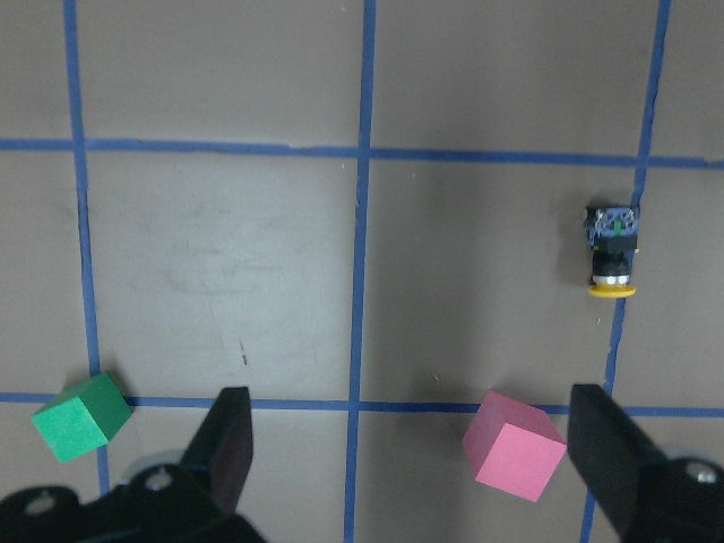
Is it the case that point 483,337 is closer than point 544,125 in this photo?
No

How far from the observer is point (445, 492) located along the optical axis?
521 millimetres

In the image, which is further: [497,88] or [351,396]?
[351,396]

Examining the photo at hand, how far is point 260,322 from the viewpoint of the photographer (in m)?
0.48

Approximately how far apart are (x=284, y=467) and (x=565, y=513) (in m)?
0.28

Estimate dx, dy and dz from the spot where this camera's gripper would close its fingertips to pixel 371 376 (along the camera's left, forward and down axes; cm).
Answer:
(1.1, 33.2, 6.0)

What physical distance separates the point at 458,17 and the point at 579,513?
480mm

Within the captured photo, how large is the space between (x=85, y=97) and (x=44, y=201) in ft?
0.31

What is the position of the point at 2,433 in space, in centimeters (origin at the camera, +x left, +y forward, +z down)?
(34.9, 49.8, 15.6)

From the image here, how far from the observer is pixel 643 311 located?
48.4 cm

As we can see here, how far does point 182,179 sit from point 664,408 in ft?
1.61

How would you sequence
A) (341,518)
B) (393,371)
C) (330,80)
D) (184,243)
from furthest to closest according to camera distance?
(341,518), (393,371), (184,243), (330,80)

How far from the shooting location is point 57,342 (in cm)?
47.7

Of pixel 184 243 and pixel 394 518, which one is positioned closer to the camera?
pixel 184 243

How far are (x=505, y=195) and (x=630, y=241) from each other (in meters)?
0.11

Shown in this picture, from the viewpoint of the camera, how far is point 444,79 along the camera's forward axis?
1.421ft

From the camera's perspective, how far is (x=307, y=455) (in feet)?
1.67

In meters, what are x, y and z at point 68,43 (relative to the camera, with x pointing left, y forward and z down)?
(0.242, 0.421, -0.181)

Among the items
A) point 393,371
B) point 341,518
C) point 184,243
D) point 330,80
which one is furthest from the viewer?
point 341,518

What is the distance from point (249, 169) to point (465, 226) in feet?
0.63

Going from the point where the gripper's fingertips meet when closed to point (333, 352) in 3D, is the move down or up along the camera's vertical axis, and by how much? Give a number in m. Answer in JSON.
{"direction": "down", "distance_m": 0.037}

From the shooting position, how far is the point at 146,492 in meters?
0.10

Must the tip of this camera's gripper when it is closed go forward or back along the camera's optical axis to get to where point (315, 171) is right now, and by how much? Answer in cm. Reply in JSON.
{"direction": "forward", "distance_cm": 28.8}

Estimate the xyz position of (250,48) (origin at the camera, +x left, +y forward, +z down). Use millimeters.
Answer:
(97, 424, -178)

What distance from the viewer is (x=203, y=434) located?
118mm

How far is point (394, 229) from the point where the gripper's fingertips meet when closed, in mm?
310

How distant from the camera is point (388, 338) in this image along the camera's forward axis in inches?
19.03
